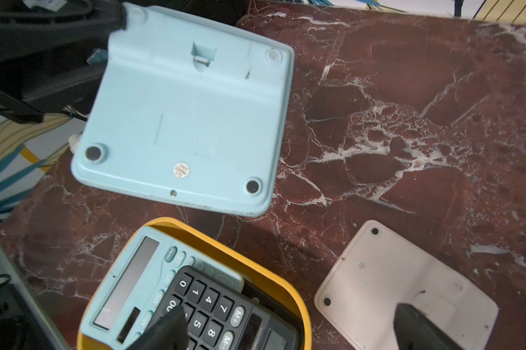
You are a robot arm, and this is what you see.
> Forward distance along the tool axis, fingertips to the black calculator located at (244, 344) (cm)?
5.7 centimetres.
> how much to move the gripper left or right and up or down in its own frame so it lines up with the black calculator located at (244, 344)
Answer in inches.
1.7 inches to the left; 4.7 inches down.
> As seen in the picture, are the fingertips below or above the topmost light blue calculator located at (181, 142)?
Below.
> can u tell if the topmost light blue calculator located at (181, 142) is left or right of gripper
Left.
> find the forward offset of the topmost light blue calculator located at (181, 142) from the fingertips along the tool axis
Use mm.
70 millimetres.
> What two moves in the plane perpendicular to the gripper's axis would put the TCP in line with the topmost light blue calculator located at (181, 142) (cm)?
6.8 centimetres to the left; 5.3 centimetres up.
